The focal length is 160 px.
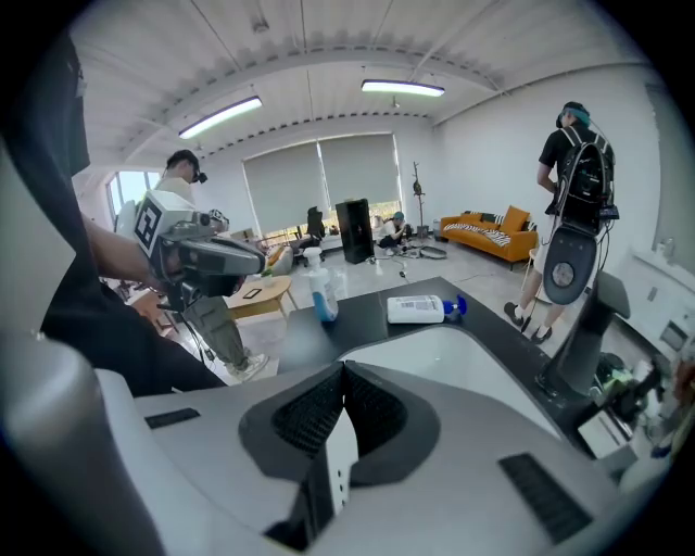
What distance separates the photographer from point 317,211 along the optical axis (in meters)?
3.514

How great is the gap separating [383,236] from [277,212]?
242.9cm

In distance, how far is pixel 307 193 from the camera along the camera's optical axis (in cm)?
335.4

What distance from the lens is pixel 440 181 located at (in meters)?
3.276

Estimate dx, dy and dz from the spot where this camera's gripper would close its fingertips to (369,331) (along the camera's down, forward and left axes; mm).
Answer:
(55, 230, -54)

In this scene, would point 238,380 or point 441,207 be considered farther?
point 441,207

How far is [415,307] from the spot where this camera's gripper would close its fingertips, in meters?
0.259

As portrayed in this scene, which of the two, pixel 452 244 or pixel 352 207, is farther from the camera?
pixel 452 244

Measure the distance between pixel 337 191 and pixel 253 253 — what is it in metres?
3.773

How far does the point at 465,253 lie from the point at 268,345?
318.1 cm

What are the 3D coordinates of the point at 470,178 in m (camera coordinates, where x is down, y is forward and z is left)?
(-2.057, 2.527, -2.479)

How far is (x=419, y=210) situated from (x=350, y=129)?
7.947ft

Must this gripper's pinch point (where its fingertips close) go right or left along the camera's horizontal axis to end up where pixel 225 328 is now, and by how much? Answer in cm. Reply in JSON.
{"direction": "left", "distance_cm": 85.2}

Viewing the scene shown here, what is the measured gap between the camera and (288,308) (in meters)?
1.900

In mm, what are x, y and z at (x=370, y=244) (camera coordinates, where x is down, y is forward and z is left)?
(-660, 2960, -431)

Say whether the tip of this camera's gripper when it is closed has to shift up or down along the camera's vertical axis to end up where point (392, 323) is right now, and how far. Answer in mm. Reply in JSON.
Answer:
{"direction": "down", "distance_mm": 34}

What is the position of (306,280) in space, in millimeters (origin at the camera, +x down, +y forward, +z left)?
(-1, 2583, 650)

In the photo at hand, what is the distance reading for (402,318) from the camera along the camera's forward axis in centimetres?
31.9

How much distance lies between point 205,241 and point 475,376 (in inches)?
19.39

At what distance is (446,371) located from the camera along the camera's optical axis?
0.279 m

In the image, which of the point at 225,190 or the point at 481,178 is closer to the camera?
the point at 481,178

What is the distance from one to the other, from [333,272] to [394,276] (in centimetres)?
101.9

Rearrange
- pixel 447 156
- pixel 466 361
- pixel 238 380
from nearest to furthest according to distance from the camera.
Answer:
pixel 466 361, pixel 238 380, pixel 447 156

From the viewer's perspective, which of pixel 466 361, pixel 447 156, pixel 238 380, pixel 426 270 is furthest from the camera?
pixel 447 156

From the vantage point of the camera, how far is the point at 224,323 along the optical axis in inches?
38.07

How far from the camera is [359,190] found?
3440mm

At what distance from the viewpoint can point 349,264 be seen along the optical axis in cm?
292.1
